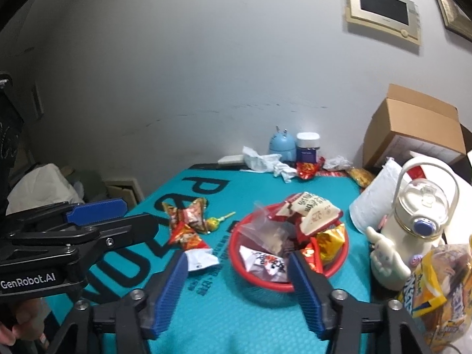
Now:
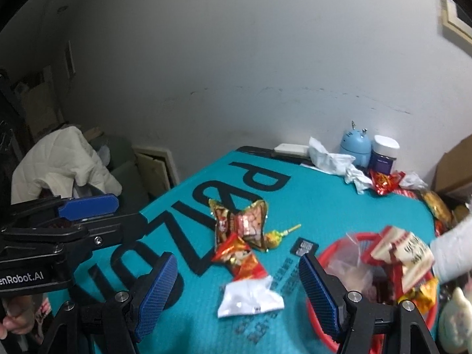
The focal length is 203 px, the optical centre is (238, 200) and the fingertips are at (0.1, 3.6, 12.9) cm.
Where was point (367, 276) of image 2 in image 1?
[279, 232]
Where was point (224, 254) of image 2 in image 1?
[176, 238]
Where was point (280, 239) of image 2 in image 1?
[217, 222]
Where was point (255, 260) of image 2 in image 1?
[199, 238]
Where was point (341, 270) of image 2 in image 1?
[252, 228]
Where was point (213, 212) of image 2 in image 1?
[167, 211]
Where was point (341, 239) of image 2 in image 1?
[255, 211]
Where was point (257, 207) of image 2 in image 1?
[197, 203]
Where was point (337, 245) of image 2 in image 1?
[252, 215]
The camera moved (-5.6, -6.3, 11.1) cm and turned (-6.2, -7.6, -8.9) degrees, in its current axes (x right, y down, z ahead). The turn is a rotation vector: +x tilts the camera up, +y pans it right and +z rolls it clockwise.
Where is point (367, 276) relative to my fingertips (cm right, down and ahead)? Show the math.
Same point in image 1: (279, 232)
Lens distortion: too large to triangulate
Estimated depth ≈ 19.5 cm
Right of the camera ≈ 15.6 cm
Down from the camera ≈ 9.1 cm
From the fingertips = (right, down, depth) − fingertips = (15.6, 9.1, 19.5) − (0.1, 3.6, 12.9) = (15.5, 5.5, 6.6) cm
Is that point where the fingertips would close? no
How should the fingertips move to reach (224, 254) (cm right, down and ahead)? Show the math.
Same point in image 1: (176, 238)
Lens distortion: small
Corrected for the turn = (176, 238) rotated by (6.2, 7.6, 8.9) degrees = (202, 207)
Disparity in y = 207 − 254 = -47 px
Pixels from centre = 207 − 200 = 7 px
Depth = (focal length × move down − pixels from centre × move ahead) ÷ disparity = (203 × (-6.3) − 7 × 11.1) ÷ (-47) = (-1278.9 − 77.7) ÷ (-47) = -1356.6 ÷ (-47) = 28.9 cm
Right of the camera ≈ -2.0 cm
Down from the camera ≈ 7.9 cm
From the fingertips = (right, down, depth) − fingertips = (-2.0, 7.9, 28.9) − (0.1, 3.6, 12.9) = (-2.1, 4.3, 16.0) cm
Is that point where the fingertips would close? no
